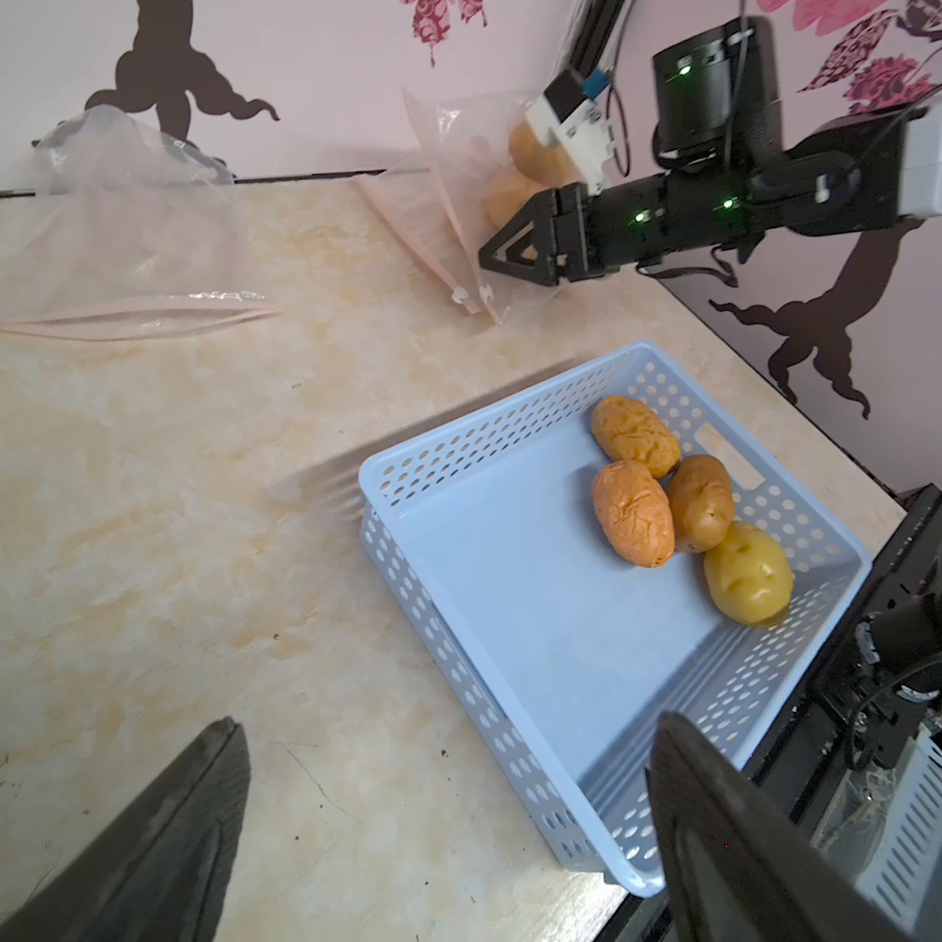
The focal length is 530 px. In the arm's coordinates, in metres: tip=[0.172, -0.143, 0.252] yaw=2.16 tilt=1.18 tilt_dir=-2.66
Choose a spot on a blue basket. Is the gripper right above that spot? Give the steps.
Blue basket: pixel (573, 642)
Spot straight below the gripper: (323, 863)
Gap right in the picture ~ 0.165 m
Gap up in the picture ~ 0.129 m
Picture right, in the arm's axes = (cos(yaw), sin(yaw)) = (cos(2.16), sin(2.16)) = (-0.556, 0.831)
Picture up, in the arm's axes = (-sin(yaw), cos(yaw)) = (-0.831, -0.556)
Move = gap right * picture right + gap up * picture up = 0.165 * (-0.556, 0.831) + 0.129 * (-0.831, -0.556) = (-0.199, 0.065) m
New position = tip + move = (0.172, -0.143) + (-0.199, 0.065) = (-0.027, -0.078) m
Length of the move = sqrt((-0.199)**2 + 0.065**2) = 0.209 m
Lined up (within 0.02 m)? 0.209 >= 0.02, so no
